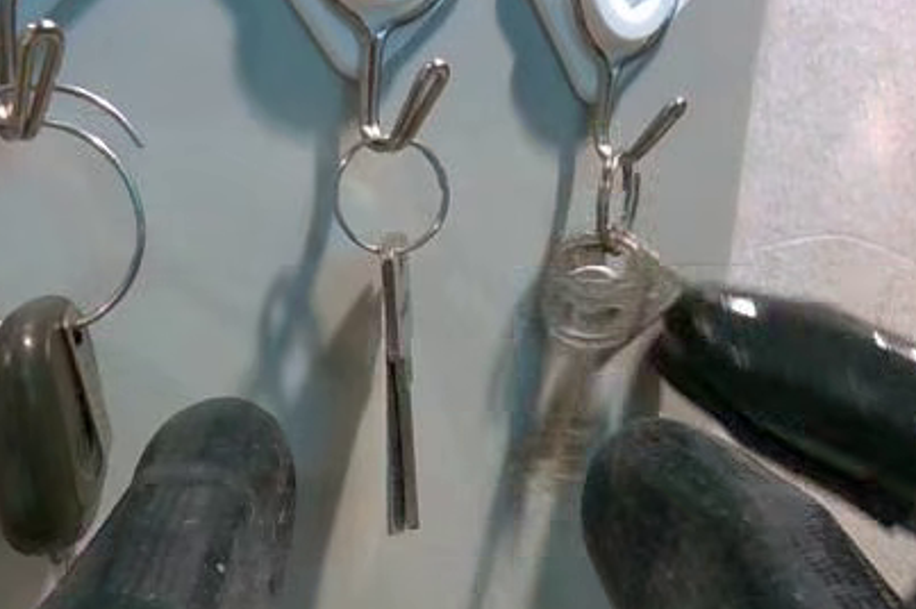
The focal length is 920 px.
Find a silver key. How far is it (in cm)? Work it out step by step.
Pixel: (392, 262)
Endpoints: (392, 235), (404, 527)
Size in the image = √((404 - 392)² + (527 - 235)²) = 292 px
Physical size ≈ 5.3 cm
Distance from the camera = focal length × physical size / size in the image = 920 × 5.3 / 292 = 16.7 cm
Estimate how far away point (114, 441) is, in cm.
14.7
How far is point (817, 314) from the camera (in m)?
0.20
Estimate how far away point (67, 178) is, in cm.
13.4
